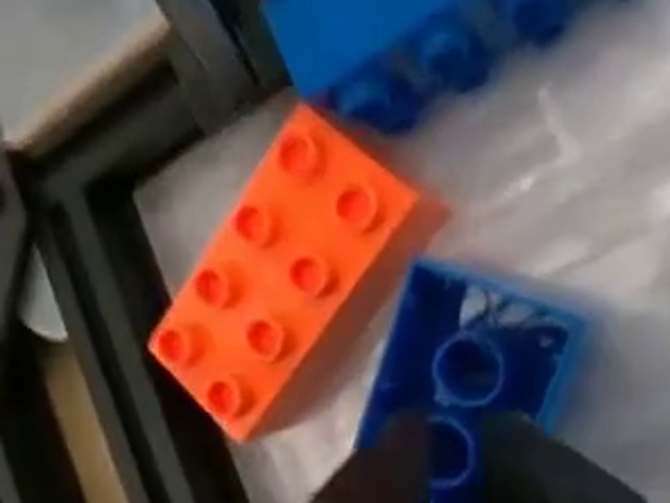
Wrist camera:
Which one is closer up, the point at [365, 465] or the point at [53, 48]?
the point at [365, 465]
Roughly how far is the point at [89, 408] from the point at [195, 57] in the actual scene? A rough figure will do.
4 in
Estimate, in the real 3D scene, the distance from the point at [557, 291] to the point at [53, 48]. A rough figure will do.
55 in
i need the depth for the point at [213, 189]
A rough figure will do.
7 in
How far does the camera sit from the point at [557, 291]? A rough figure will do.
6 in
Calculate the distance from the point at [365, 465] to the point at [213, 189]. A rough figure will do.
4 in
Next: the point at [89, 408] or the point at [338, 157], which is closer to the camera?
the point at [338, 157]
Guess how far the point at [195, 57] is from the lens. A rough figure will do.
6 in
